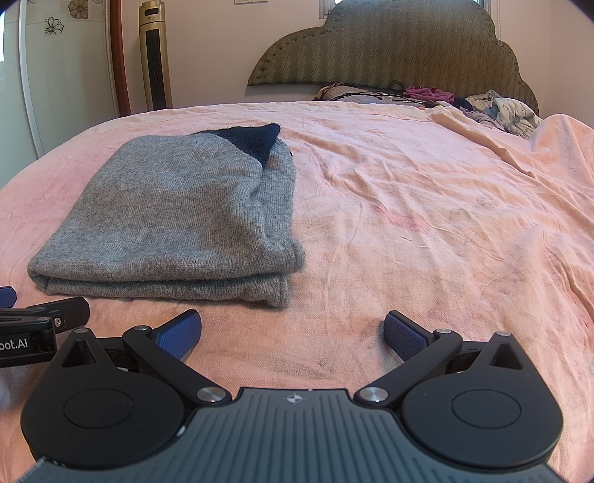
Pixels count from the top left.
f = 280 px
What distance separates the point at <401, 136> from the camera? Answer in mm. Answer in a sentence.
It's about 405 millimetres away.
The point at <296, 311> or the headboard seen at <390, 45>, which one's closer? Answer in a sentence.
The closer one is the point at <296, 311>.
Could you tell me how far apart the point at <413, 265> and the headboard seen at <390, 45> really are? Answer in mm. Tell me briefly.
Around 1505 millimetres.
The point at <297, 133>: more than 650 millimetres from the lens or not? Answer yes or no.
no
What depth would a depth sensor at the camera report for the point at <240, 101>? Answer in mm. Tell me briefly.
Somewhere near 1314 millimetres.
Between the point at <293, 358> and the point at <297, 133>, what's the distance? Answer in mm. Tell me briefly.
Around 360 millimetres, point to point.
